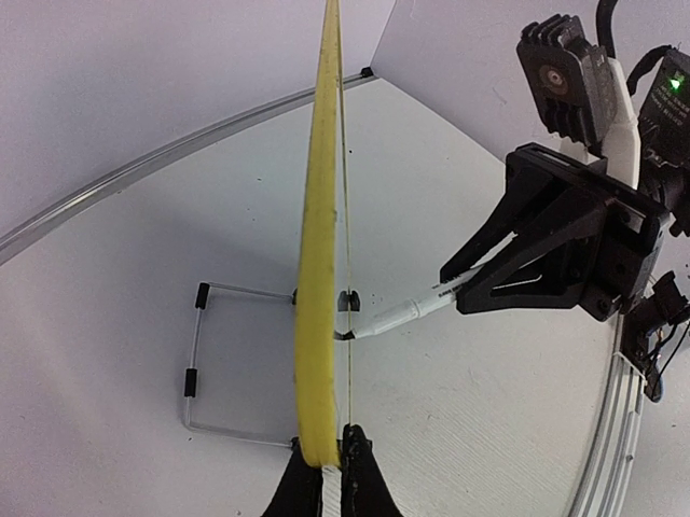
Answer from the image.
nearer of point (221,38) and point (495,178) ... Point (221,38).
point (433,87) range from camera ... 30.3 inches.
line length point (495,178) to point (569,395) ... 17.0 inches.
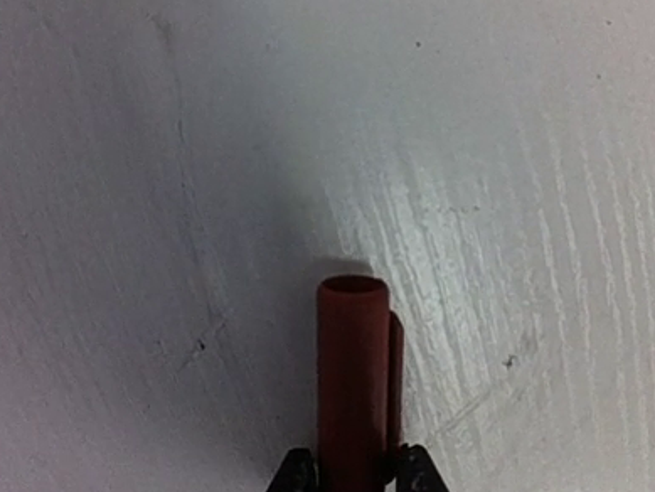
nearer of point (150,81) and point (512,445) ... Point (150,81).
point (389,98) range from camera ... 3.4 inches.
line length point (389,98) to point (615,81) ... 1.7 inches.
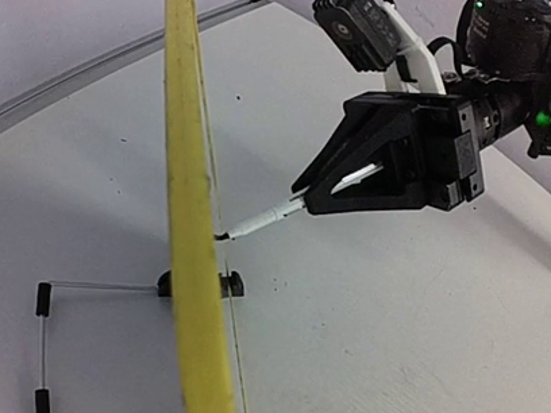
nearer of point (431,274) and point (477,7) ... Point (477,7).
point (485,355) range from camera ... 17.6 inches.
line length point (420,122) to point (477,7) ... 3.8 inches.
